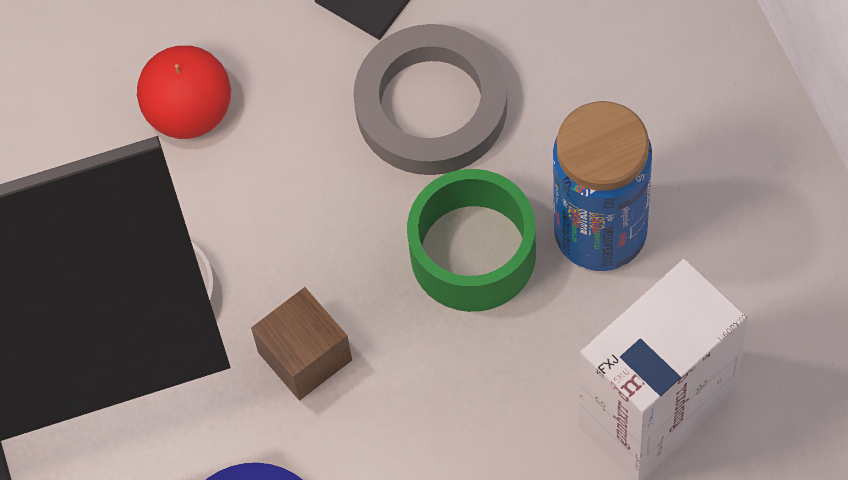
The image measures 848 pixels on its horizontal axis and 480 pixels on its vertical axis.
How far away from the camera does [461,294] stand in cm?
197.7

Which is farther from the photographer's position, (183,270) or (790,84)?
(790,84)

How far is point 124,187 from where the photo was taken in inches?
62.73

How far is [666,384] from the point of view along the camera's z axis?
181.8 cm

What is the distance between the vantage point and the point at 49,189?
1.566 meters

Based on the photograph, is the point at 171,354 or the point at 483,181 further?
the point at 483,181

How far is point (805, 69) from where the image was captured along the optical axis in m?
2.041

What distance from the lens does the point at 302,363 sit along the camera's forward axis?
6.376 feet

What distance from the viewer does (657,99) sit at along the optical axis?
2.067m

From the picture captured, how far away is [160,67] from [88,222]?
16.74 inches

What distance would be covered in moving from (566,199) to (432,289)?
13.5 centimetres

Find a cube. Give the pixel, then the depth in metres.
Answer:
[302, 343], 1.950 metres

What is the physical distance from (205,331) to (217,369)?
0.069 m

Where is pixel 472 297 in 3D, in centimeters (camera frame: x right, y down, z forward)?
(3.5, 4.1, 198.1)

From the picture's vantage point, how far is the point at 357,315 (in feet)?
6.591

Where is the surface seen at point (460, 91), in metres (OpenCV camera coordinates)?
(0.027, -0.111, 2.078)

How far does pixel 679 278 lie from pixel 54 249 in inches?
17.45

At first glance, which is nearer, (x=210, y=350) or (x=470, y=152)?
(x=210, y=350)
